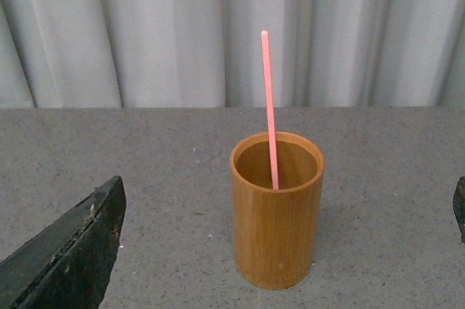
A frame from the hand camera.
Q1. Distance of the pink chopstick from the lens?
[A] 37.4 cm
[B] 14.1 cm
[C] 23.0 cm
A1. A

